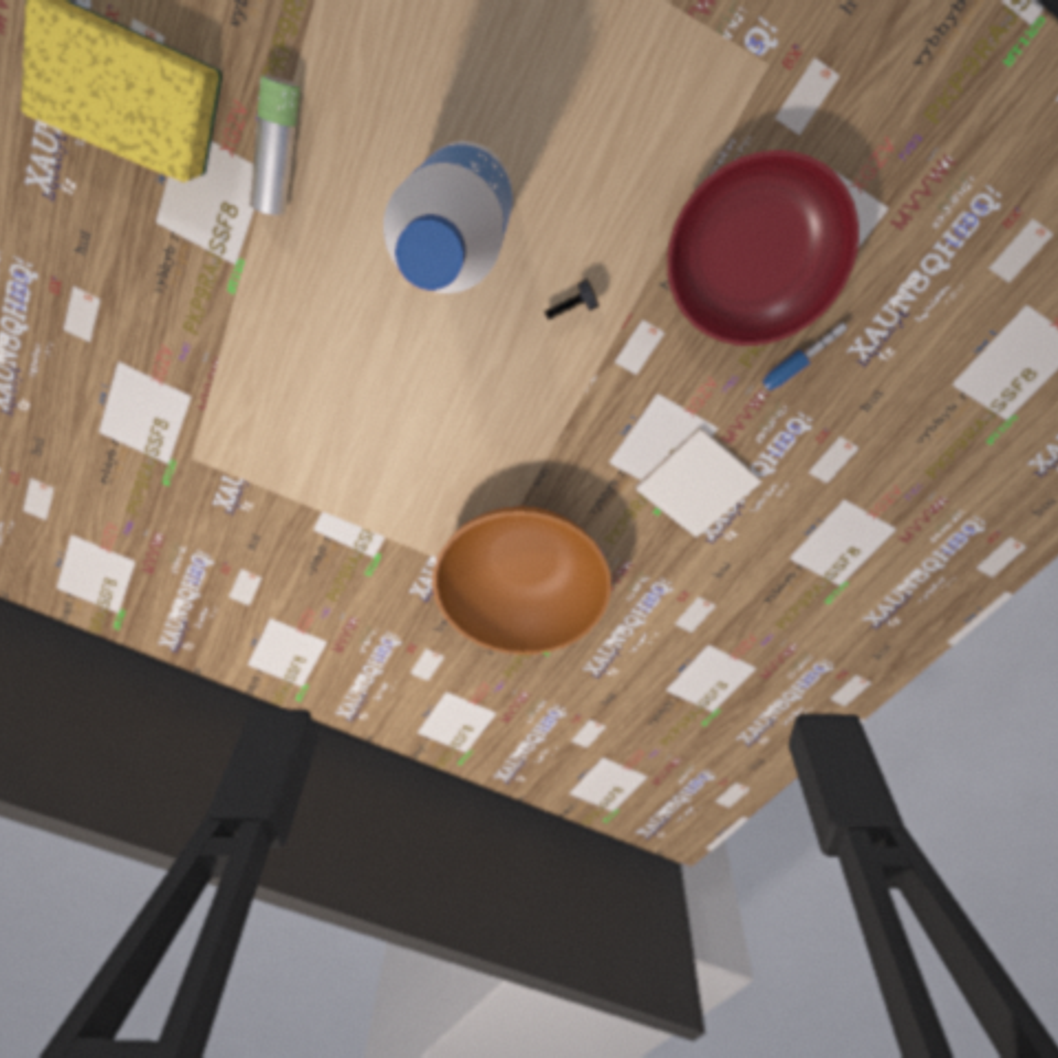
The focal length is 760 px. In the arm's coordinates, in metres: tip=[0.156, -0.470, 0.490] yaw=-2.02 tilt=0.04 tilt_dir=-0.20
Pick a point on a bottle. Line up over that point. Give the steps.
Bottle: at (450, 219)
Spot straight below the gripper: (559, 192)
Gap right in the picture: about -0.049 m
Gap up in the picture: about 0.011 m (as if seen from straight overhead; perspective puts the point's pixel below the landing spot)
Picture right, in the arm's axes = (cos(yaw), sin(yaw)) = (cos(-2.02), sin(-2.02)) = (-0.434, -0.901)
Picture up, in the arm's axes = (-sin(yaw), cos(yaw)) = (0.901, -0.434)
Move = gap right * picture right + gap up * picture up = -0.049 * (-0.434, -0.901) + 0.011 * (0.901, -0.434) = (0.031, 0.039) m
Goal = tip + move = (0.156, -0.470) + (0.031, 0.039) = (0.187, -0.431) m
Distance to move = sqrt(0.031^2 + 0.039^2) = 0.050 m
Lined up to begin with (within 0.02 m)? 0.050 >= 0.02, so no
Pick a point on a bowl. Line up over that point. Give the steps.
Bowl: at (763, 247)
Spot straight below the gripper: (559, 192)
Gap right in the picture: about 0.126 m
Gap up in the picture: about -0.031 m
Picture right, in the arm's axes = (cos(yaw), sin(yaw)) = (cos(-2.02), sin(-2.02)) = (-0.434, -0.901)
Picture up, in the arm's axes = (-sin(yaw), cos(yaw)) = (0.901, -0.434)
Move = gap right * picture right + gap up * picture up = 0.126 * (-0.434, -0.901) + (-0.031) * (0.901, -0.434) = (-0.083, -0.100) m
Goal = tip + move = (0.156, -0.470) + (-0.083, -0.100) = (0.073, -0.570) m
Distance to move = sqrt((-0.083)^2 + (-0.100)^2) = 0.130 m
Lined up to begin with (within 0.02 m)? 0.130 >= 0.02, so no
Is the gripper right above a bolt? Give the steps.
Bolt: at (576, 300)
Spot straight below the gripper: (559, 192)
Gap right in the picture: about 0.012 m
Gap up in the picture: about -0.061 m
Picture right, in the arm's axes = (cos(yaw), sin(yaw)) = (cos(-2.02), sin(-2.02)) = (-0.434, -0.901)
Picture up, in the arm's axes = (-sin(yaw), cos(yaw)) = (0.901, -0.434)
Move = gap right * picture right + gap up * picture up = 0.012 * (-0.434, -0.901) + (-0.061) * (0.901, -0.434) = (-0.060, 0.016) m
Goal = tip + move = (0.156, -0.470) + (-0.060, 0.016) = (0.096, -0.454) m
Distance to move = sqrt((-0.060)^2 + 0.016^2) = 0.062 m
Lined up (within 0.02 m)? 0.062 >= 0.02, so no
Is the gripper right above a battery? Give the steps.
Battery: at (274, 144)
Spot straight below the gripper: (559, 192)
Gap right in the picture: about -0.161 m
Gap up in the picture: about 0.030 m
Picture right, in the arm's axes = (cos(yaw), sin(yaw)) = (cos(-2.02), sin(-2.02)) = (-0.434, -0.901)
Picture up, in the arm's axes = (-sin(yaw), cos(yaw)) = (0.901, -0.434)
Move = gap right * picture right + gap up * picture up = -0.161 * (-0.434, -0.901) + 0.030 * (0.901, -0.434) = (0.097, 0.132) m
Goal = tip + move = (0.156, -0.470) + (0.097, 0.132) = (0.253, -0.338) m
Distance to move = sqrt(0.097^2 + 0.132^2) = 0.164 m
Lined up (within 0.02 m)? 0.164 >= 0.02, so no
